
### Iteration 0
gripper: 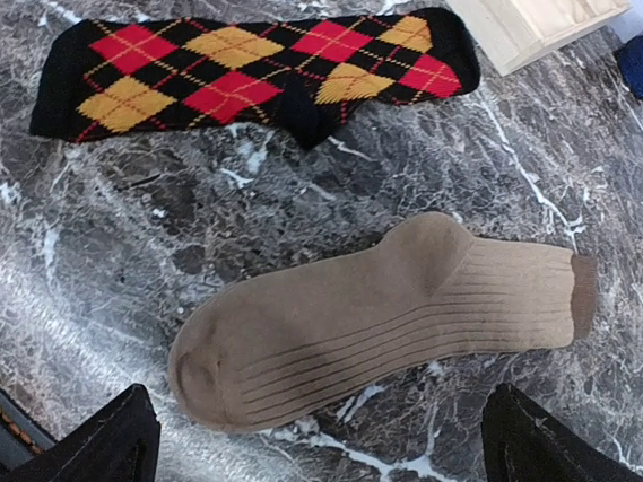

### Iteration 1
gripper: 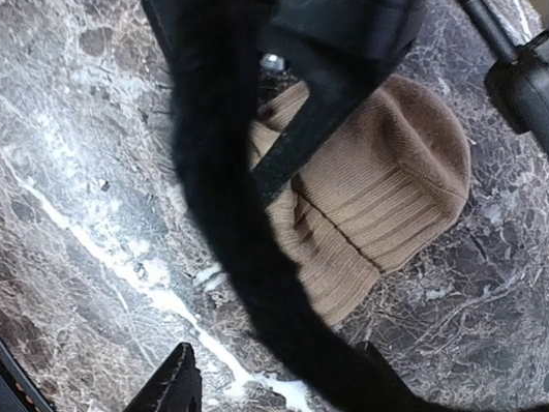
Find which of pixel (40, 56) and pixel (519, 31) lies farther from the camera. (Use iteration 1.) Pixel (519, 31)
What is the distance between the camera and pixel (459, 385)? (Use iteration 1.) Approximately 0.159 metres

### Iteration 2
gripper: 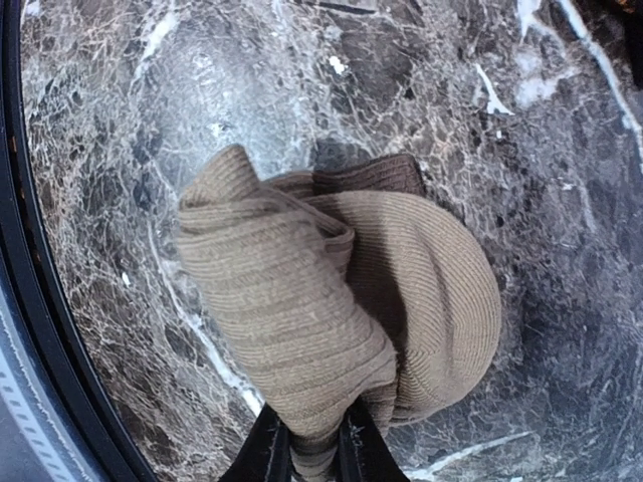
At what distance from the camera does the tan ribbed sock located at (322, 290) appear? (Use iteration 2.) Approximately 0.065 metres

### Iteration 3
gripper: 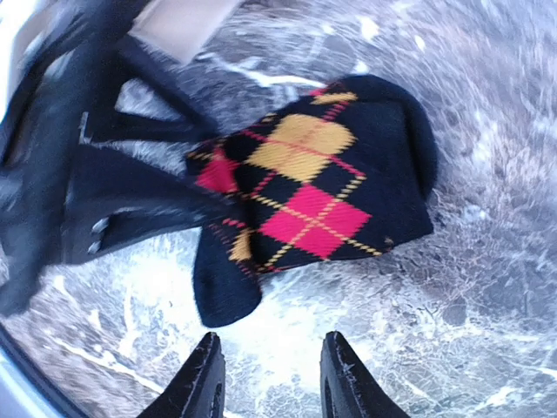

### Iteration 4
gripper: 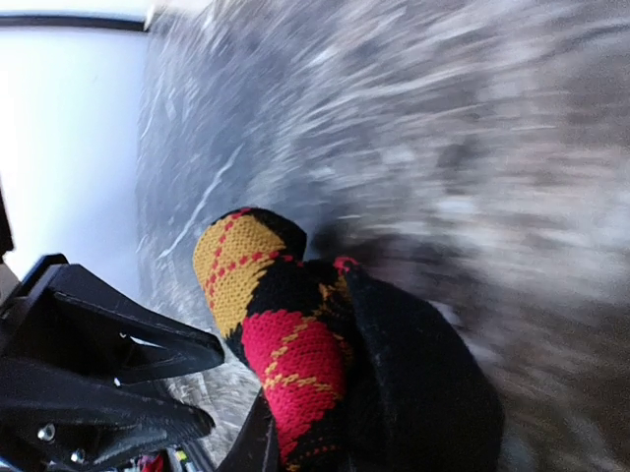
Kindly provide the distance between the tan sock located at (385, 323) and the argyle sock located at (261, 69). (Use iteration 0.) Approximately 0.165 metres
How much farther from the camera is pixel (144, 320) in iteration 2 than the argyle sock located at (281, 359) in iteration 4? 0.048 metres
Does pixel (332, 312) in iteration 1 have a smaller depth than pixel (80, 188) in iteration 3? No
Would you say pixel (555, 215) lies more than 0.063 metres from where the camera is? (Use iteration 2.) Yes
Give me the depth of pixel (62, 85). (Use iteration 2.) Approximately 0.108 metres
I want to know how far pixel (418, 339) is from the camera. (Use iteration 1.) Approximately 0.155 metres
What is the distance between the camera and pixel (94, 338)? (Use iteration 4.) Approximately 0.127 metres
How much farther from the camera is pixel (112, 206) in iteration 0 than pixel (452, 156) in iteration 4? 0.117 metres
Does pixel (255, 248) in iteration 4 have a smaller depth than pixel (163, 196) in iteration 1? Yes
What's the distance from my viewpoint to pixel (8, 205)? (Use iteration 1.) Approximately 0.136 metres
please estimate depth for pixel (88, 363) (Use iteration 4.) Approximately 0.134 metres
